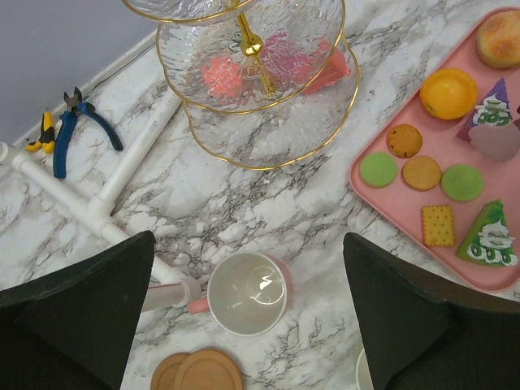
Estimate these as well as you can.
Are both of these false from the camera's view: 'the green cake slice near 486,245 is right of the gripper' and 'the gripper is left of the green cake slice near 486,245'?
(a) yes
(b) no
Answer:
(b) no
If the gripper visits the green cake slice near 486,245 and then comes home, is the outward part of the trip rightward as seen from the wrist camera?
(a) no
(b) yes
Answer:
(b) yes
